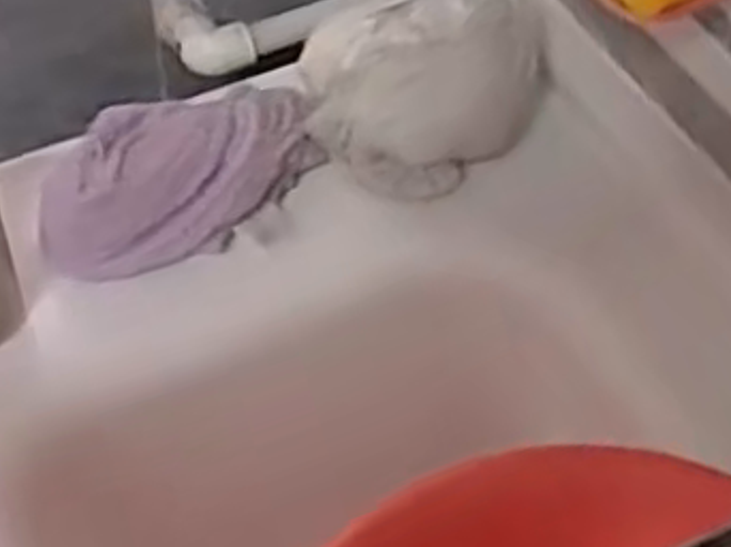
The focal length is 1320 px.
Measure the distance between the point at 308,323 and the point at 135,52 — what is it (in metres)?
0.377

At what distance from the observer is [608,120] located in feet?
2.732

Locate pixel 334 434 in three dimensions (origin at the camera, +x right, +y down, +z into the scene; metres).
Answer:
(-0.019, 0.098, 0.808)

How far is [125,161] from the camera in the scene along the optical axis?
73.6cm

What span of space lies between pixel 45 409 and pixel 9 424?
20 millimetres

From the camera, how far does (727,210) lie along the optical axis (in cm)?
77.8

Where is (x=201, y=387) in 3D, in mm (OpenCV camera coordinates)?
(-93, 65, 757)

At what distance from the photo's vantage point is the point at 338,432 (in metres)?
0.809

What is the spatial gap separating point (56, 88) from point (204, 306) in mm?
341

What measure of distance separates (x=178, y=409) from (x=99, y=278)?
87 millimetres

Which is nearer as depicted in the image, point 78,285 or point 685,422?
point 78,285

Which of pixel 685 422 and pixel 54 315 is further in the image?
pixel 685 422

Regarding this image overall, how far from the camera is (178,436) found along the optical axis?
767 mm

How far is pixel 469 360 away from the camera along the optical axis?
32.19 inches

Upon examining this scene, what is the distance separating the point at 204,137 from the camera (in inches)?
30.14

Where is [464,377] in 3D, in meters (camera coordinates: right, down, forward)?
(0.062, 0.064, 0.823)

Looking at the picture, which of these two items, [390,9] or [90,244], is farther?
[390,9]

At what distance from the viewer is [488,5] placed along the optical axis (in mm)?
818

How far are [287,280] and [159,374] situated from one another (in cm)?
9.4

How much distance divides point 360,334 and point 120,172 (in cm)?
16.9

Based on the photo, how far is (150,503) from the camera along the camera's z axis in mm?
781
